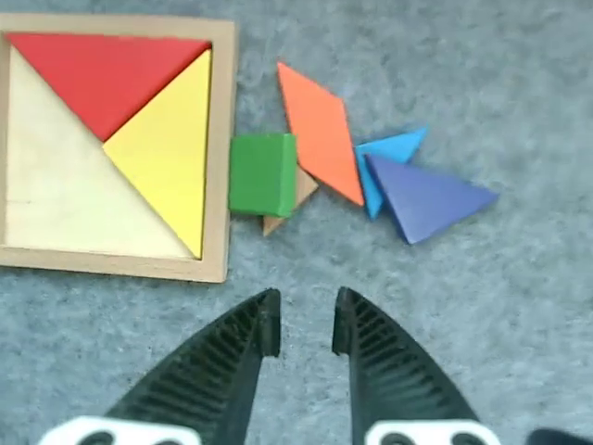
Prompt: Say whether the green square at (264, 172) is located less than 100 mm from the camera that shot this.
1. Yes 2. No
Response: 2.

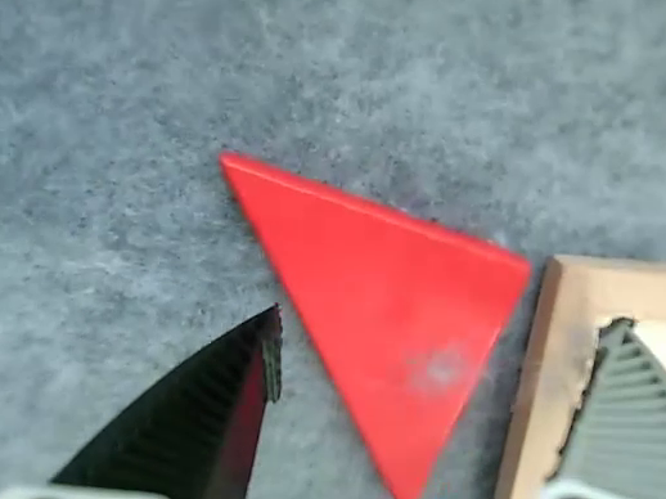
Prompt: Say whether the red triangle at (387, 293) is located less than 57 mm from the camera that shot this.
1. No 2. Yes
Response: 1.

